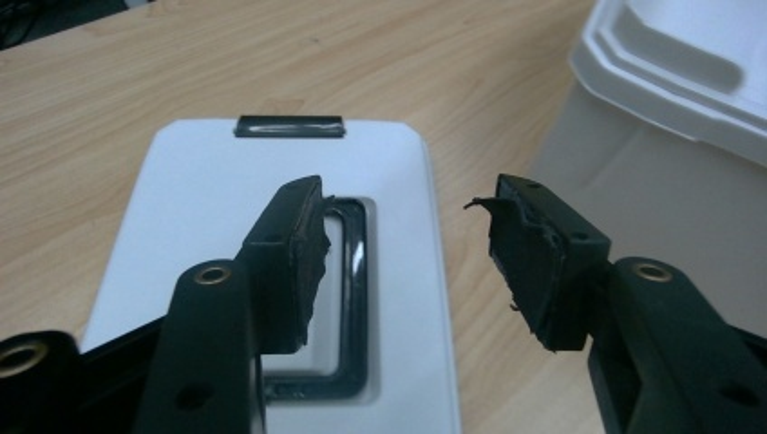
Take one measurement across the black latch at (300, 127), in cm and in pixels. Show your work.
Physical span ≈ 6.9 cm
Edge pixels: (236, 127), (344, 127)
Span in pixels = 344 - 236 = 108 px
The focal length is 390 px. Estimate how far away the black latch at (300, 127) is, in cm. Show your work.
Distance = focal length · physical span / span in pixels = 390 · 6.9 / 108 = 24.9 cm
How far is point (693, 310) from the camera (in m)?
0.063
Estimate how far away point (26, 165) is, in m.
0.257
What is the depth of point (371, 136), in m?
0.253
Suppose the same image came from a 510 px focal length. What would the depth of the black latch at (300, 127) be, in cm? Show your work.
Distance = focal length · physical span / span in pixels = 510 · 6.9 / 108 = 32.6 cm
